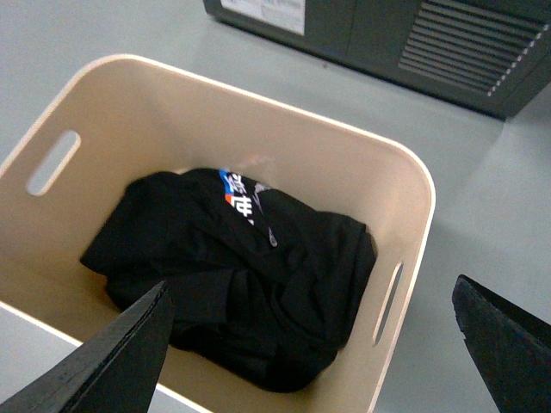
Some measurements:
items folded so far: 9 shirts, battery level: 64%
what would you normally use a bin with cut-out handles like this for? storing and carrying things
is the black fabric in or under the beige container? in
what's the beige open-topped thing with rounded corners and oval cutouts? bin
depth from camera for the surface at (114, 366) Around 2.8 inches.
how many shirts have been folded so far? 9 shirts have been folded so far.
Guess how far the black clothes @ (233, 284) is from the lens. I'd estimate 15.4 inches.
